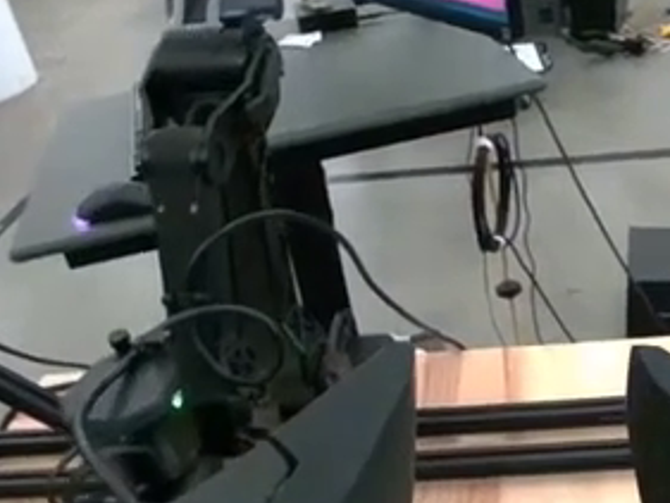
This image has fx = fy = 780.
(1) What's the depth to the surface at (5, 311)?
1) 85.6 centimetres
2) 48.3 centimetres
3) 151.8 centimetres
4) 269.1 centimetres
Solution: 4
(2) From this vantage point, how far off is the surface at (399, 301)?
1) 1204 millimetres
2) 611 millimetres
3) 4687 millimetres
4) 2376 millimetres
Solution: 4
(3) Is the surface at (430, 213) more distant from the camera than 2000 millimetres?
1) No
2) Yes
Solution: 2
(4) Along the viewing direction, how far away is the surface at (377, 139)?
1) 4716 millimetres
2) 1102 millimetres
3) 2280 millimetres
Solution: 2
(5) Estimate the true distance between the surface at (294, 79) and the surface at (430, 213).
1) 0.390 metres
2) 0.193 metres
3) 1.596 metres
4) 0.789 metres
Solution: 3
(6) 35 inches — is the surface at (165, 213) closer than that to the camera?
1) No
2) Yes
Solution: 2
